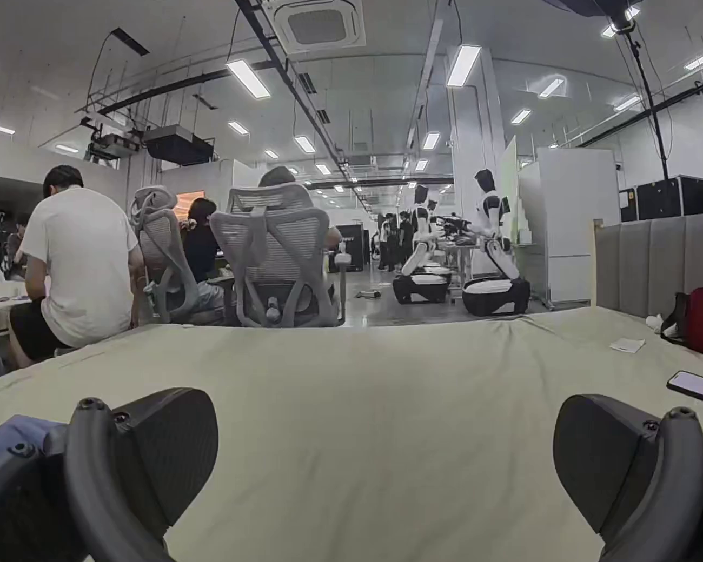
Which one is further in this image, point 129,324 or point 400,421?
point 129,324

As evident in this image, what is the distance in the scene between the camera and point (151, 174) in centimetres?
626.2

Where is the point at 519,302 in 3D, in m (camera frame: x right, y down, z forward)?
(1.673, 0.246, 2.789)

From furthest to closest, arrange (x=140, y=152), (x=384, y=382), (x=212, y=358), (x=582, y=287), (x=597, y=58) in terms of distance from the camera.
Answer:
(x=140, y=152)
(x=597, y=58)
(x=582, y=287)
(x=212, y=358)
(x=384, y=382)

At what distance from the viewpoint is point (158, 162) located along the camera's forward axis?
6327 millimetres

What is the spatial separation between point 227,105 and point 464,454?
26.733 ft

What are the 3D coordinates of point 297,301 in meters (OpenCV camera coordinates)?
(-0.240, 0.093, 1.352)

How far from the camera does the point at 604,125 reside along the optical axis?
5.244m

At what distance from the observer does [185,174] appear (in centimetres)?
643.9

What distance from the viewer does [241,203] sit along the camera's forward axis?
3.834 ft

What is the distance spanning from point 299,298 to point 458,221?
2.134 meters

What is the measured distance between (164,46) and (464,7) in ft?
18.837

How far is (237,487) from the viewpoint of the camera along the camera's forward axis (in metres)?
0.338

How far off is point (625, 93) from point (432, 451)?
371.56 inches

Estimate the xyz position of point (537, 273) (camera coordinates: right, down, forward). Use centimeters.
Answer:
(213.7, -5.2, 311.9)

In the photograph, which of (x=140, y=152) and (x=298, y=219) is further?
(x=140, y=152)

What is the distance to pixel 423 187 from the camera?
401.2 cm

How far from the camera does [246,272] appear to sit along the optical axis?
51.68 inches

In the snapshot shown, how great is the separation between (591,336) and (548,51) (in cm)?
710.2

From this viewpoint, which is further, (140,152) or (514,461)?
(140,152)

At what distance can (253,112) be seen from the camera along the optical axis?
6.554m

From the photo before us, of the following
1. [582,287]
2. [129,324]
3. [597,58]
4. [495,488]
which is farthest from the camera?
[597,58]

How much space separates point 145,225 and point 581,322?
2017 mm
